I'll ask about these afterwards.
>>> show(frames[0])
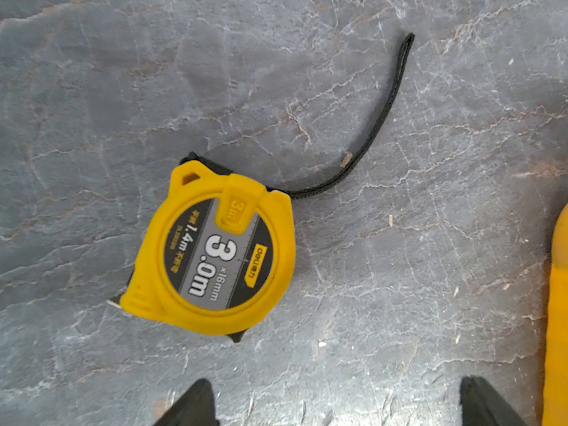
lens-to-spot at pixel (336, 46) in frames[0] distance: 173mm
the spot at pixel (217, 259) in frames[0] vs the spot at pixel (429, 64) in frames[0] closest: The spot at pixel (217, 259) in frames[0]
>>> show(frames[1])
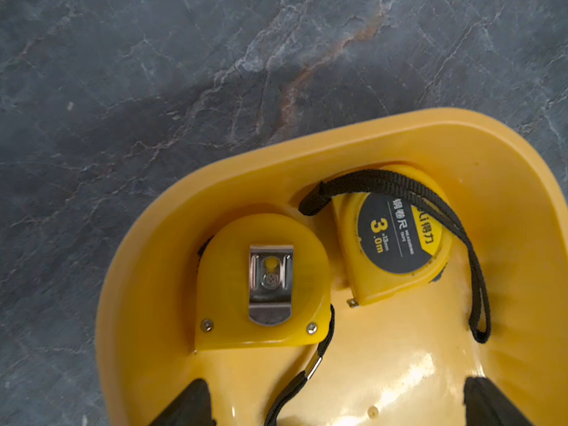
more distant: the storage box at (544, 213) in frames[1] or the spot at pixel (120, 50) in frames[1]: The spot at pixel (120, 50) in frames[1]
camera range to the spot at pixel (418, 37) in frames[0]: 177mm
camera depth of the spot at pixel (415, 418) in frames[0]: 167mm
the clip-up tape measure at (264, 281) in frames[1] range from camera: 143mm
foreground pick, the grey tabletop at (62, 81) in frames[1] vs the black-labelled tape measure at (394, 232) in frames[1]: The black-labelled tape measure
